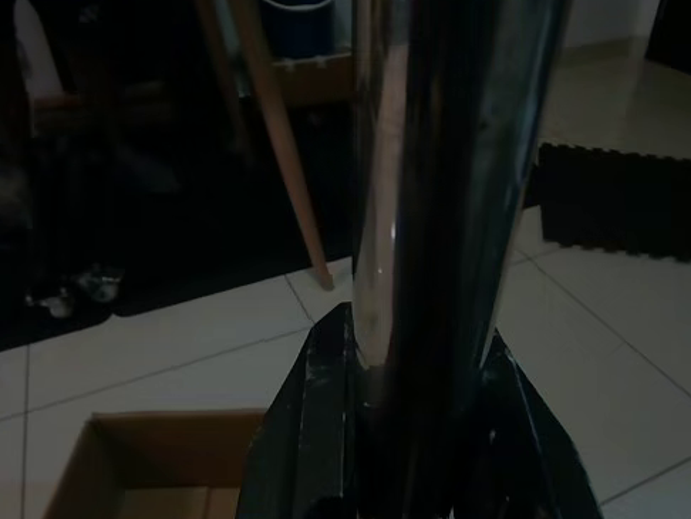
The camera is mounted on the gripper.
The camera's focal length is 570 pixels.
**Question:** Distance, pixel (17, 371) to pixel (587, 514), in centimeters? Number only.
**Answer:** 109.1

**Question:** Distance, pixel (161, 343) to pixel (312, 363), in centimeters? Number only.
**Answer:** 100.0

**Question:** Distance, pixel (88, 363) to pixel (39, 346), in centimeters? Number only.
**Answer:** 11.3

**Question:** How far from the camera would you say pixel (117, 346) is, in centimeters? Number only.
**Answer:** 100.8

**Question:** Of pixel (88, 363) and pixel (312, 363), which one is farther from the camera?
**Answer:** pixel (88, 363)

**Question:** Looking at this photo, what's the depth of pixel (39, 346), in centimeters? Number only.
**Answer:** 101.3

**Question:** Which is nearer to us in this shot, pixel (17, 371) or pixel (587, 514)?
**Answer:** pixel (587, 514)

